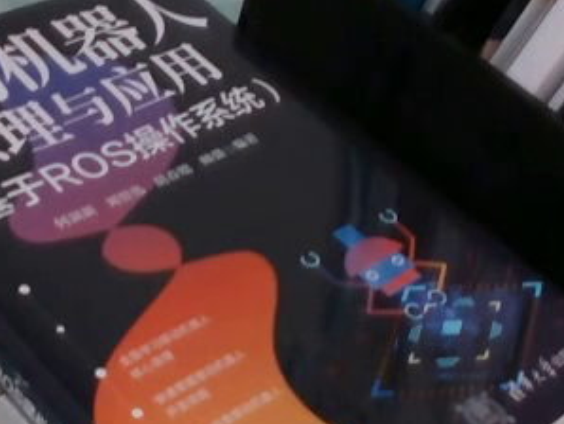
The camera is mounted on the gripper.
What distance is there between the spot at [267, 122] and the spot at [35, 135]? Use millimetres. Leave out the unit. 79
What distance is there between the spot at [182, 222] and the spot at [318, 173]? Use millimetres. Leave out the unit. 54
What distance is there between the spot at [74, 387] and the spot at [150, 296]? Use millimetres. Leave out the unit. 39
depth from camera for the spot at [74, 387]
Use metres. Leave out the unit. 0.288
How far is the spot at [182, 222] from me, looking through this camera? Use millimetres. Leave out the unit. 340
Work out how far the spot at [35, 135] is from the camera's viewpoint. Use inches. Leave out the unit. 13.8
